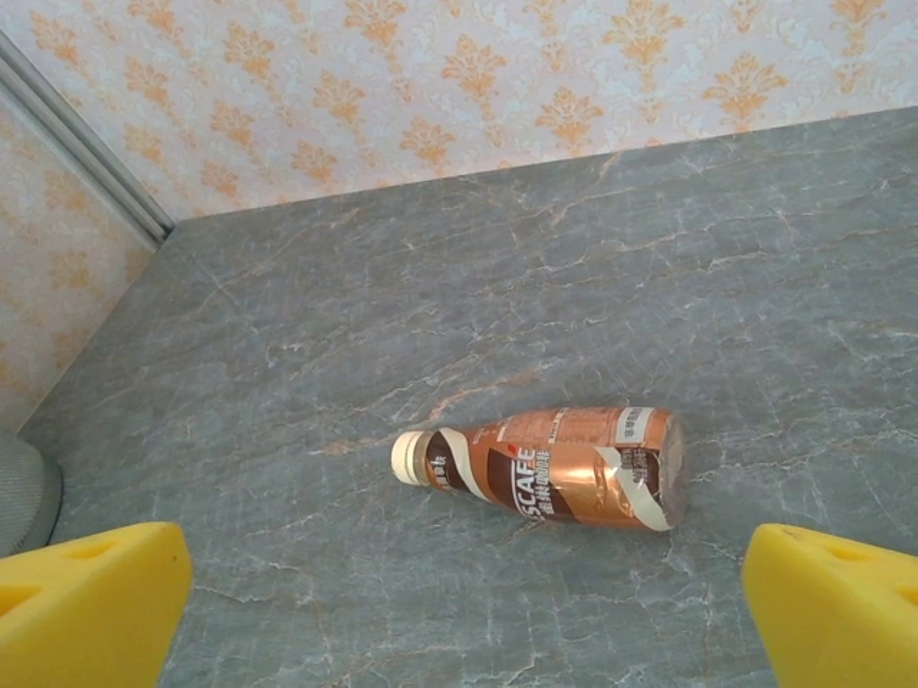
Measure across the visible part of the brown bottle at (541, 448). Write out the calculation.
Physical size ≈ 5.5 cm
Edge pixels: (535, 519), (545, 411)
Size in pixels = sqrt((545 - 535)^2 + (519 - 411)^2) = 108 px
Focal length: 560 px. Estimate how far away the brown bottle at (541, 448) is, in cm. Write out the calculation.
Depth = focal length * physical size / size in pixels = 560 * 5.5 / 108 = 28.5 cm
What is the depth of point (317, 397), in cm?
43.5
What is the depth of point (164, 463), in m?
0.45
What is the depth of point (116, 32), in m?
0.55
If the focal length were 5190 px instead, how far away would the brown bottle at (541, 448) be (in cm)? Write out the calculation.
Depth = focal length * physical size / size in pixels = 5190 * 5.5 / 108 = 264.3 cm
